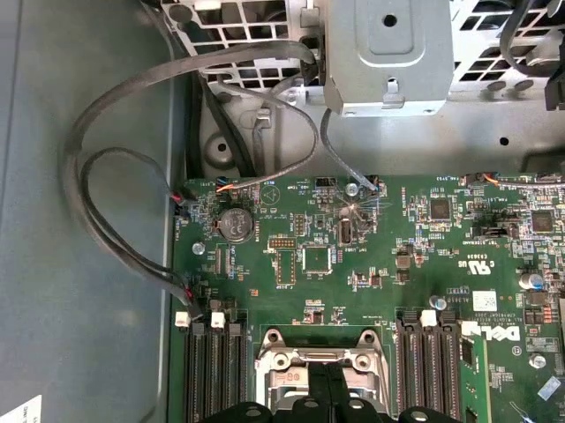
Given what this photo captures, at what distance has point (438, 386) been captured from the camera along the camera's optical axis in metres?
0.193

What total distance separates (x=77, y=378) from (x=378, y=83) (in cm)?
16.2

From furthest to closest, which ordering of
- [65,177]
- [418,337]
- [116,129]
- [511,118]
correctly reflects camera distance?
[511,118]
[418,337]
[116,129]
[65,177]

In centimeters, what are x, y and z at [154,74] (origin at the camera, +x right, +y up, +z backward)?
(-5.0, 5.5, -13.5)

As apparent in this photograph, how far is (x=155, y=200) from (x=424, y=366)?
178mm

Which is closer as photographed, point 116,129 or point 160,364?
point 116,129

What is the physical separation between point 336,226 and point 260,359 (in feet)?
0.296

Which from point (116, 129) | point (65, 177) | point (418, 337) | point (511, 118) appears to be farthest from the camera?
point (511, 118)

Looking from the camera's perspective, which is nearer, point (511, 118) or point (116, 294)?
point (116, 294)

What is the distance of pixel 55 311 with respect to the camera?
12.0cm

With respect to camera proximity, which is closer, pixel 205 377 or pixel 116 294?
pixel 116 294

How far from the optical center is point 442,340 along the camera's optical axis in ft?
0.639

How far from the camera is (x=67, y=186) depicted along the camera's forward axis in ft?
0.395

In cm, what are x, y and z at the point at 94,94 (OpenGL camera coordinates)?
(-7.7, 5.0, -14.4)

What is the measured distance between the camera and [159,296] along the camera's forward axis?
204 mm

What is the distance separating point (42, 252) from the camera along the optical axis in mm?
114

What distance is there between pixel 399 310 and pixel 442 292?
0.090ft

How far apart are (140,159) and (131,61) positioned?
0.172 ft

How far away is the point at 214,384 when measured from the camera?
0.204m

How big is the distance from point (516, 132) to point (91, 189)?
0.248 metres

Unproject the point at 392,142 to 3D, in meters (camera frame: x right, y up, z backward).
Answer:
(0.072, 0.048, -0.232)

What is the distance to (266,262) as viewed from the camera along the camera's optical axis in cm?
21.3

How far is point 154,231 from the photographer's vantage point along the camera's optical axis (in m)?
0.198
